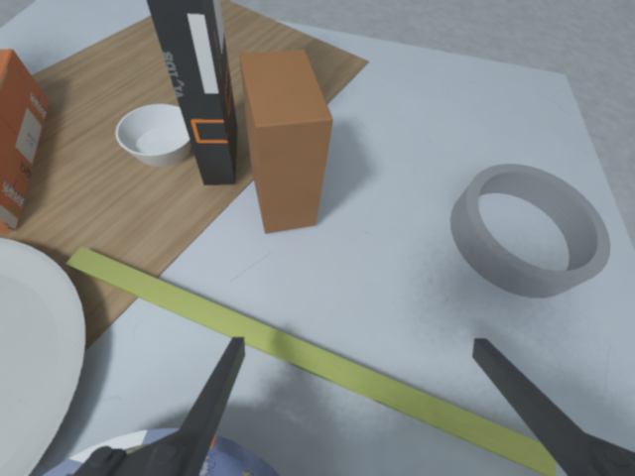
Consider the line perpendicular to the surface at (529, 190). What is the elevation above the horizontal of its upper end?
0°
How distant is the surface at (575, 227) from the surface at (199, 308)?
0.25 m
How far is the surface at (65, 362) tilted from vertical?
64°
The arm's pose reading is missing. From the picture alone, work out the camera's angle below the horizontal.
59°
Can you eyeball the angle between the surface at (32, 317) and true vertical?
90°
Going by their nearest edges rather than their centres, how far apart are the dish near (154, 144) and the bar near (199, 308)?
0.07 m
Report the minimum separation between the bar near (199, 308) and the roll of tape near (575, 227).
0.08 m
